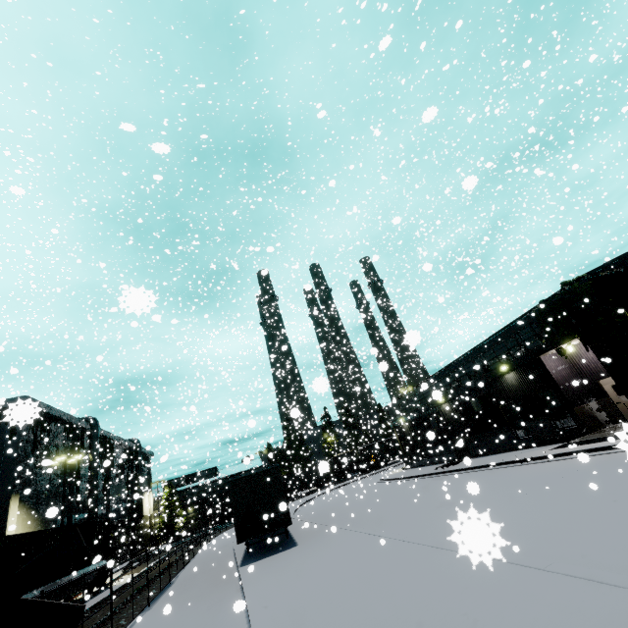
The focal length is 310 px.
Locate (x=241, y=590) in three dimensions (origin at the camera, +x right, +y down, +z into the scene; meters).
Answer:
(-2.85, 10.93, 12.42)

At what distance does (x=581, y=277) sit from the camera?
1725 cm

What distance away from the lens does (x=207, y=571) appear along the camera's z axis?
718 inches

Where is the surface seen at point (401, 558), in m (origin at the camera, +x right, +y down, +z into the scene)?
(2.41, 6.71, 8.60)

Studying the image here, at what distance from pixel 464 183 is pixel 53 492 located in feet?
140

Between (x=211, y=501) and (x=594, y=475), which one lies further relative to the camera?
(x=211, y=501)

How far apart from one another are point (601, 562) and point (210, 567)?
67.4 feet

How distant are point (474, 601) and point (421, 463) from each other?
3483 centimetres

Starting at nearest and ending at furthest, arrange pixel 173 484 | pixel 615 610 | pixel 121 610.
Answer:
pixel 615 610 → pixel 121 610 → pixel 173 484

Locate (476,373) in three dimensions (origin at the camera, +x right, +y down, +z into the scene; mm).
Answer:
(13536, 4948, 26172)

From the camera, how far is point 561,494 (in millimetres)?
10672

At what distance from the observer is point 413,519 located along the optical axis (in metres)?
13.9

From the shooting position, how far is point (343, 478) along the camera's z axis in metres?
65.5

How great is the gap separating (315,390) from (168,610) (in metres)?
8.08

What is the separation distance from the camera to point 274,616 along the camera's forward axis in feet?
24.6

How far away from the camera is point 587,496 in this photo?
380 inches

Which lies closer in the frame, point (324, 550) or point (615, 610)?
point (615, 610)

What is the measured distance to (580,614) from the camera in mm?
4238

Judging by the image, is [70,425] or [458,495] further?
[70,425]

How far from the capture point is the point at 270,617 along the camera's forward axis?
7520 mm

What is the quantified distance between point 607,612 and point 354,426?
77.2 m

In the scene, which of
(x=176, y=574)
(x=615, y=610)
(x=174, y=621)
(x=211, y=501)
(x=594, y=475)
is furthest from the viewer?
(x=211, y=501)

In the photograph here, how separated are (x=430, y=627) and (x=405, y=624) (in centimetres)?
50
